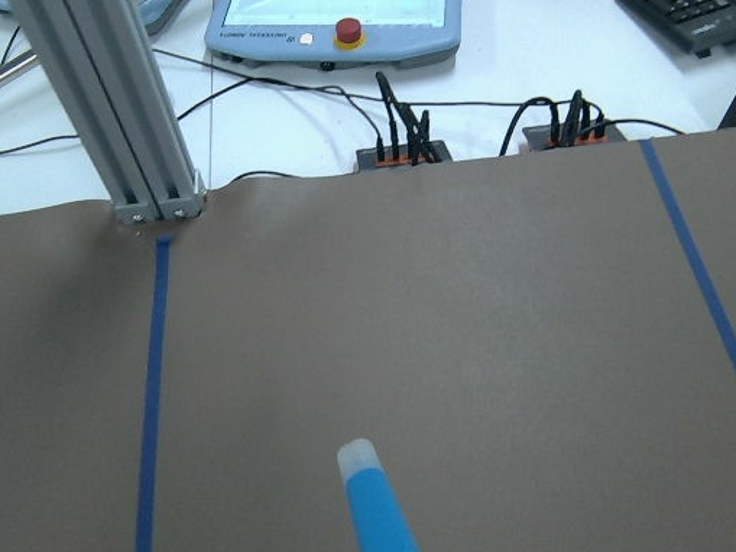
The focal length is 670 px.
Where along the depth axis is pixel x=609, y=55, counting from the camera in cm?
79.5

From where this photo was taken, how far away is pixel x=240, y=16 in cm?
80.8

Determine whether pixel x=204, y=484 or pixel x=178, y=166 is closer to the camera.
pixel x=204, y=484

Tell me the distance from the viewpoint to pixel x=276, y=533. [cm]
39.2

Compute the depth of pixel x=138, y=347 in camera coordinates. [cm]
46.9

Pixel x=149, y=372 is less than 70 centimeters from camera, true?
yes

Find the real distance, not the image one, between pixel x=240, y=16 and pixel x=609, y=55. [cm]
44.3

